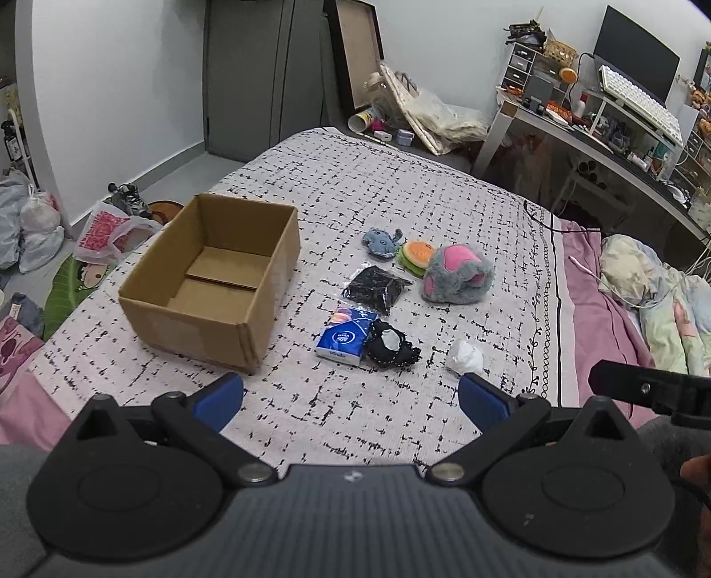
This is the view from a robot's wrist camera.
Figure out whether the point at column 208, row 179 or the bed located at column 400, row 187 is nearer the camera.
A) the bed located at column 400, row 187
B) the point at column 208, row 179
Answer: A)
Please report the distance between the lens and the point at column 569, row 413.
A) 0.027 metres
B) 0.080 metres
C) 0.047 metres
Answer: B)
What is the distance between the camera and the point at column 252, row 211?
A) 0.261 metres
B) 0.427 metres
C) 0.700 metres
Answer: B)
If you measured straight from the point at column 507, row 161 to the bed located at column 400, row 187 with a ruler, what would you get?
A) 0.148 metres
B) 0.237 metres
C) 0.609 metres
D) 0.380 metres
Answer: C)
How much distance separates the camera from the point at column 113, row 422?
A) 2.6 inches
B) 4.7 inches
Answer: A)
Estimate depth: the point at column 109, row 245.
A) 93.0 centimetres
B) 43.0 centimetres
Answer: A)
